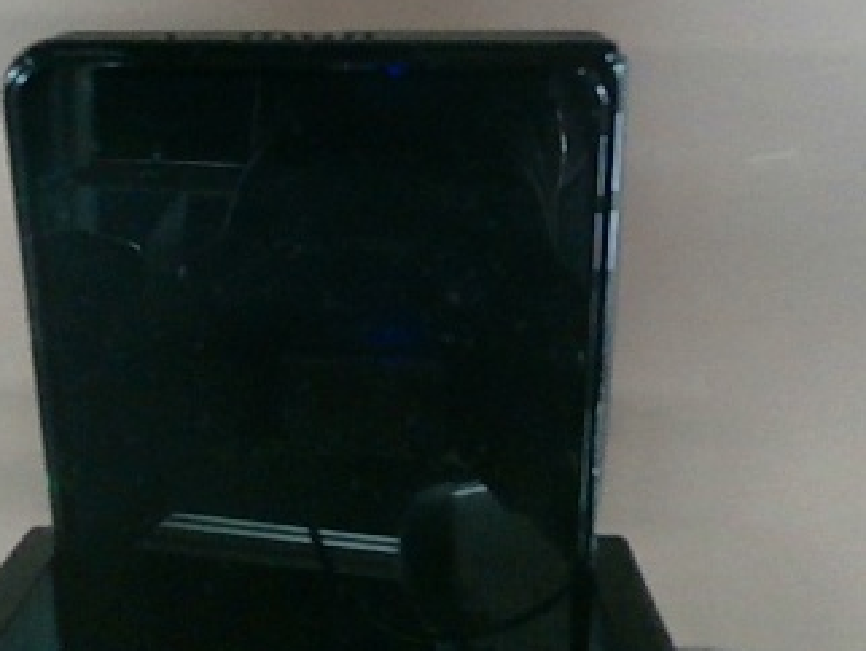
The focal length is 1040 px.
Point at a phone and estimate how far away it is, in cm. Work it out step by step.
Pixel: (318, 256)
Edges: (44, 435), (601, 435)
Size in the image = 601 - 44 = 557 px
Actual size ≈ 7.0 cm
Depth = focal length × actual size / size in the image = 1040 × 7.0 / 557 = 13.1 cm
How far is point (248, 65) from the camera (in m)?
0.117
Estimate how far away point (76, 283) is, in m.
0.127
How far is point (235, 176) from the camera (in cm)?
12.0
